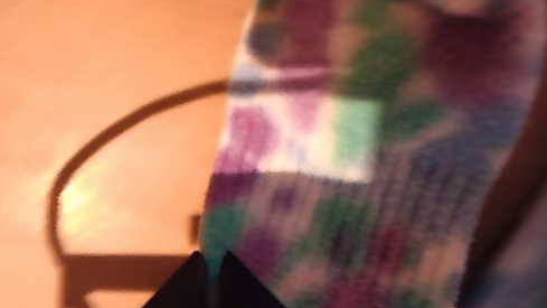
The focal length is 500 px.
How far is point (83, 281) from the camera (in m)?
0.15
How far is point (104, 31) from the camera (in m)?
0.15
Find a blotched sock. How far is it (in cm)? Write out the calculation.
Pixel: (365, 170)
Edge pixels: (233, 62), (504, 165)
Apparent size = √((504 − 233)² + (165 − 62)²) = 290 px
Actual size ≈ 7.6 cm
Depth = focal length × actual size ÷ apparent size = 500 × 7.6 ÷ 290 = 13.1 cm
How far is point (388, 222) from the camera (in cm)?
13.7
